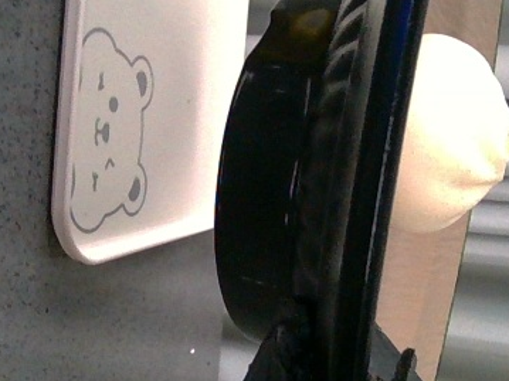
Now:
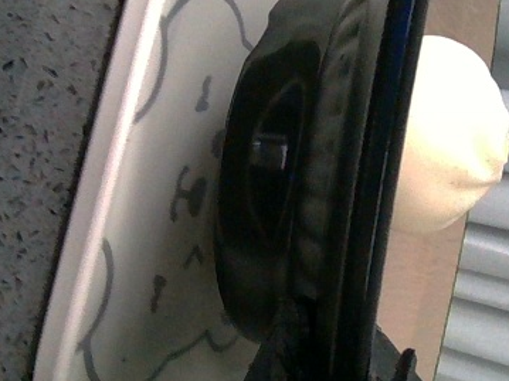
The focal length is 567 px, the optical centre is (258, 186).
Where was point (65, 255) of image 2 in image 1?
[54, 162]
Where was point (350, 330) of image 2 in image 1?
on the gripper
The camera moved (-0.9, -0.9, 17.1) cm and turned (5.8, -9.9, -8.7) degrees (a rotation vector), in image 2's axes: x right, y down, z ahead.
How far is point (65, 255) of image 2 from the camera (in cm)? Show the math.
Same point in image 1: (54, 162)
Lens distortion: small
Without the rotation = (54, 162) rotated by (-5.8, 9.9, 8.7) degrees = (160, 197)
Disparity in x = 160 - 65 = 95 px
Pixels from centre = 160 - 258 = -98 px
Depth = (focal length * move right - pixels from centre * move ahead) / disparity = (567 * (-0.9) - (-98) * 17.1) / 95 = (-510.3 - (-1675.8)) / 95 = 1165.5 / 95 = 12.3 cm
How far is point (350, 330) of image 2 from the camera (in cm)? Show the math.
Same point in image 1: it moves with the camera, so can't triangulate
Estimated depth: about 7.0 cm
